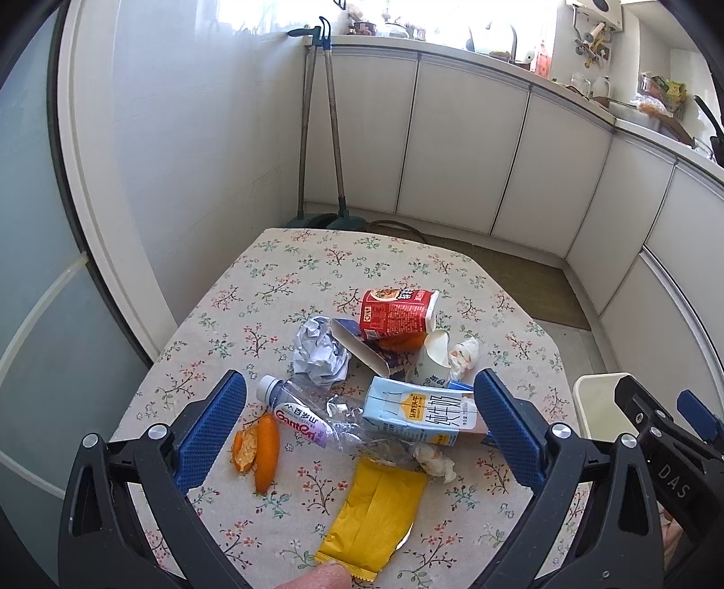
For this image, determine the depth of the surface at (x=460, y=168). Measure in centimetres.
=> 90.4
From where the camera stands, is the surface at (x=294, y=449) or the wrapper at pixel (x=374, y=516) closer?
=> wrapper at pixel (x=374, y=516)
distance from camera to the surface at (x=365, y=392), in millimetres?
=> 323
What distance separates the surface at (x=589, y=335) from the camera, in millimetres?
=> 785
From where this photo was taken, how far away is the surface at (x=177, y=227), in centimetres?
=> 46.9
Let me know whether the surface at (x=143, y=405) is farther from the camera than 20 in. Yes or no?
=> No.
